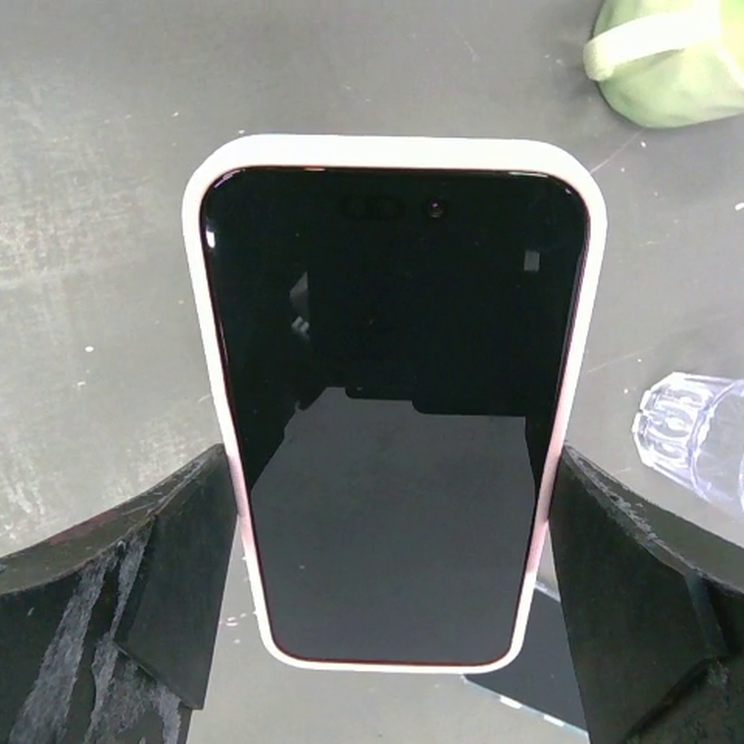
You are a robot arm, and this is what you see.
<question>Am I right that the dark phone at pixel (392, 306) is wider than 100 mm? Write 1 for yes and 0 for no.</question>
<answer>0</answer>
